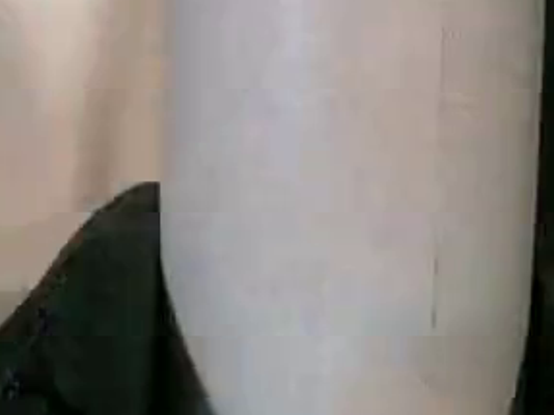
The actual distance between pixel (336, 6) and pixel (377, 193) is close to 0.02 meters.
From where the picture was taken, pixel (392, 62) is about 0.07 meters away.
The distance between the camera and the tube at (358, 112) comes out to 0.07 meters.
The range from the camera to pixel (336, 6) is 0.07 meters.
From where the picture was taken, pixel (487, 126) is about 0.07 meters away.
